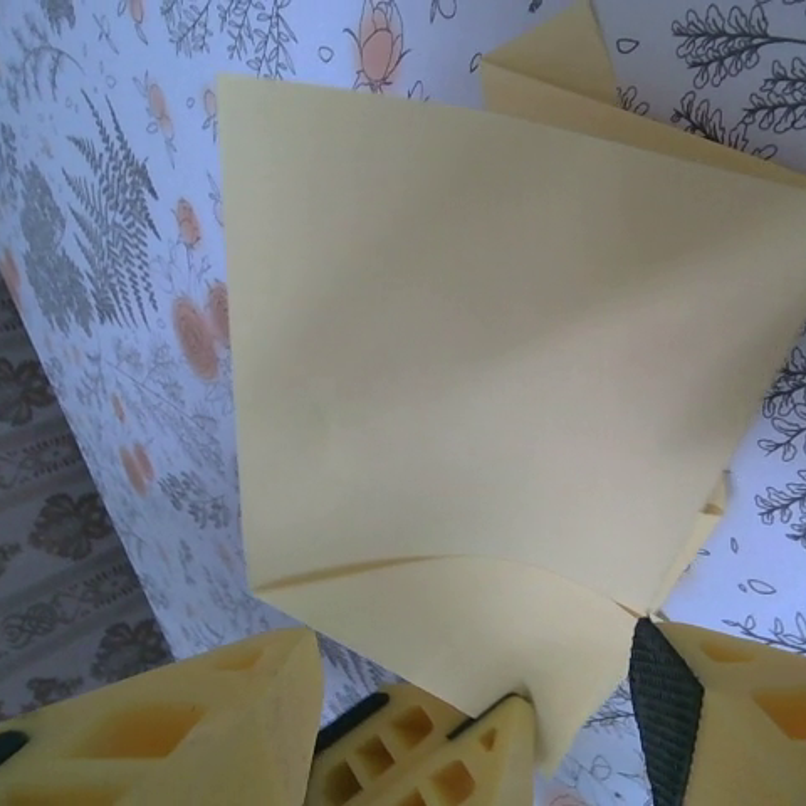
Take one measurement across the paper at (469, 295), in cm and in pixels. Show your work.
Physical size: about 13.3 cm
Endpoints: (286, 609), (604, 66)
Size in pixels = sqrt((604 - 286)^2 + (609 - 66)^2) = 629 px
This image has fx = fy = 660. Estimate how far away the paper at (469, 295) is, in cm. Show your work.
Depth = focal length * physical size / size in pixels = 660 * 13.3 / 629 = 14.0 cm
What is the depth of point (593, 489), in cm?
13.5
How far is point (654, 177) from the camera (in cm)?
10.6
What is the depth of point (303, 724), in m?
0.083
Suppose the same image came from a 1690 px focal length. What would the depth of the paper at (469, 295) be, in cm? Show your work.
Depth = focal length * physical size / size in pixels = 1690 * 13.3 / 629 = 35.7 cm
